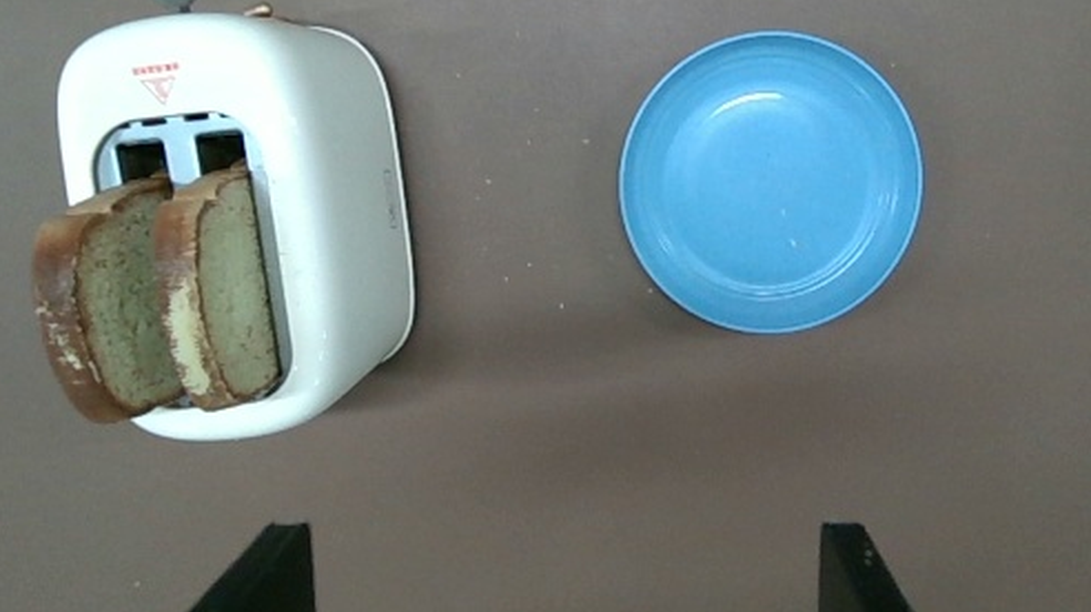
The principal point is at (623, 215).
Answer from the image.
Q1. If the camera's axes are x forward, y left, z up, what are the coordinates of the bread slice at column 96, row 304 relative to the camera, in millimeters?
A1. (373, 230, -39)

